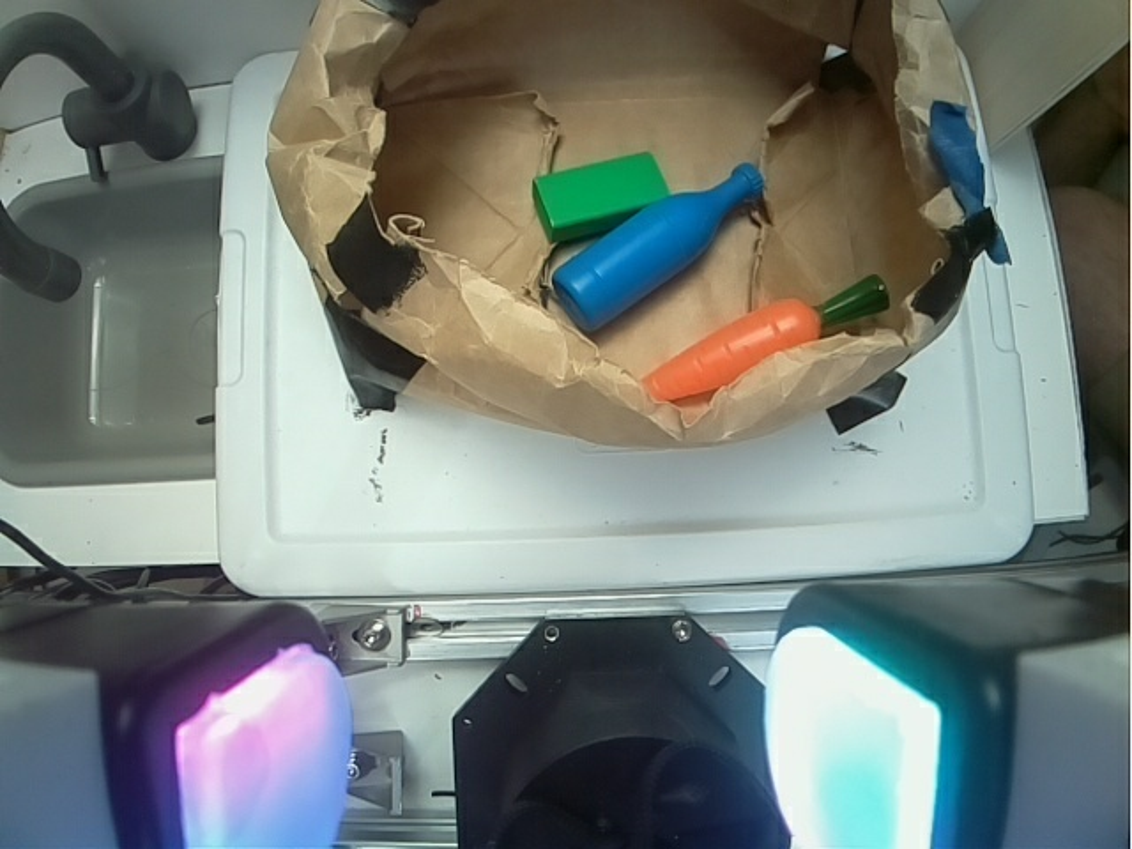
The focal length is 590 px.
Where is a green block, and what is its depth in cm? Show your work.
Location: (600, 191)
Opposite edges: (539, 213), (666, 182)
Span in pixels = √((666 − 539)² + (213 − 182)²) = 131 px
True span ≈ 6.4 cm
Distance from the camera = focal length × true span ÷ span in pixels = 590 × 6.4 ÷ 131 = 28.8 cm
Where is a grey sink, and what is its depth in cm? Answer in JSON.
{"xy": [107, 338], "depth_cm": 37.6}
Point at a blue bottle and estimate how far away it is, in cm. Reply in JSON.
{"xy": [651, 252], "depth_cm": 26.2}
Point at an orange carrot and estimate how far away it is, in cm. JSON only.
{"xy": [741, 349], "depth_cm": 26.0}
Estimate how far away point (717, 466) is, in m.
0.286
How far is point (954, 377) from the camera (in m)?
0.287
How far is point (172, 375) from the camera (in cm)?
37.0
